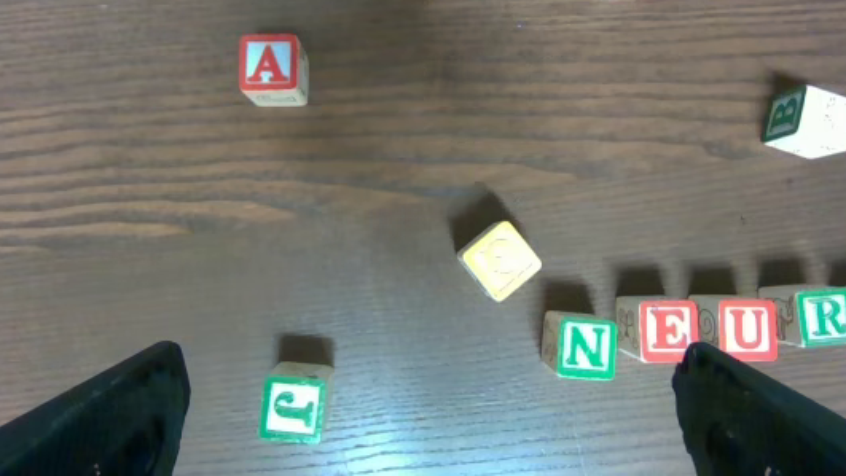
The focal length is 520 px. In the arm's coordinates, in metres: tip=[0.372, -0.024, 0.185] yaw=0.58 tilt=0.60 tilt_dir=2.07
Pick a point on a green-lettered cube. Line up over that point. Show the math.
Green-lettered cube: pixel (298, 386)
Where the gripper would land: (403, 301)
Error right in the image ~ -0.050 m
Error up in the image ~ -0.039 m
Image right, in the arm's axes = (cos(yaw), sin(yaw)) = (cos(0.58), sin(0.58)) = (0.836, 0.548)
Image up, in the arm's axes = (-sin(yaw), cos(yaw)) = (-0.548, 0.836)
Move = error right * image right + error up * image up = -0.050 * (0.836, 0.548) + (-0.039) * (-0.548, 0.836) = (-0.020, -0.060) m
Target = tip + move = (0.372, -0.024) + (-0.020, -0.060) = (0.352, -0.084) m
Length of the move = sqrt((-0.020)**2 + (-0.060)**2) = 0.063 m
Already lined up (within 0.02 m)? 0.063 >= 0.02, so no
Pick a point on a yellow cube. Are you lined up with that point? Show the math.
Yellow cube: pixel (499, 260)
Where the gripper would land: (403, 301)
Error right in the image ~ 0.047 m
Error up in the image ~ 0.023 m
Image right, in the arm's axes = (cos(yaw), sin(yaw)) = (cos(0.58), sin(0.58)) = (0.836, 0.548)
Image up, in the arm's axes = (-sin(yaw), cos(yaw)) = (-0.548, 0.836)
Move = error right * image right + error up * image up = 0.047 * (0.836, 0.548) + 0.023 * (-0.548, 0.836) = (0.027, 0.045) m
Target = tip + move = (0.372, -0.024) + (0.027, 0.045) = (0.399, 0.021) m
Length of the move = sqrt(0.027**2 + 0.045**2) = 0.052 m
Lined up (within 0.02 m)? 0.052 >= 0.02, so no
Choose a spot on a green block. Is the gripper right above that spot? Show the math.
Green block: pixel (826, 311)
Where the gripper would land: (403, 301)
Error right in the image ~ 0.212 m
Error up in the image ~ -0.001 m
Image right, in the arm's axes = (cos(yaw), sin(yaw)) = (cos(0.58), sin(0.58)) = (0.836, 0.548)
Image up, in the arm's axes = (-sin(yaw), cos(yaw)) = (-0.548, 0.836)
Move = error right * image right + error up * image up = 0.212 * (0.836, 0.548) + (-0.001) * (-0.548, 0.836) = (0.178, 0.115) m
Target = tip + move = (0.372, -0.024) + (0.178, 0.115) = (0.550, 0.091) m
Length of the move = sqrt(0.178**2 + 0.115**2) = 0.212 m
Lined up (within 0.02 m)? 0.212 >= 0.02, so no
